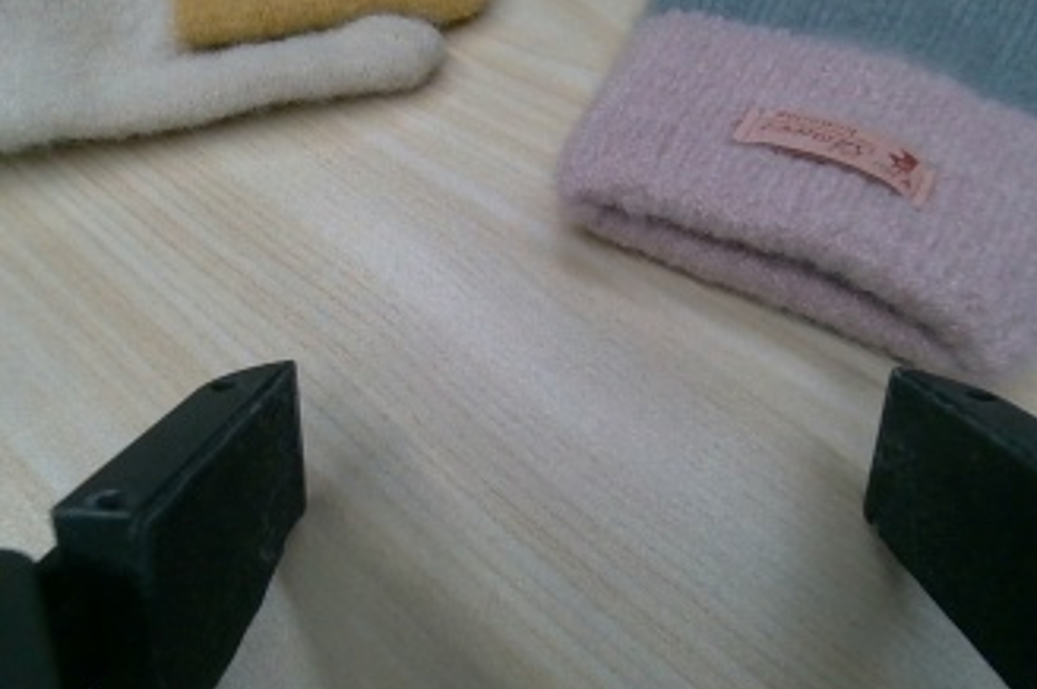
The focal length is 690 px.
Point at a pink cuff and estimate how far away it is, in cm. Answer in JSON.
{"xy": [934, 276], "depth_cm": 9.9}
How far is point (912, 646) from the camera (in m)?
0.09
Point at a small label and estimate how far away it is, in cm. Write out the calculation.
Pixel: (826, 140)
Endpoints: (748, 115), (932, 183)
Span in the image = √((932 − 748)² + (183 − 115)²) = 196 px
Real span ≈ 3.1 cm
Depth = focal length × real span / span in the image = 690 × 3.1 / 196 = 10.9 cm
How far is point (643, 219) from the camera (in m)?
0.11
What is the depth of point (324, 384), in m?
0.11
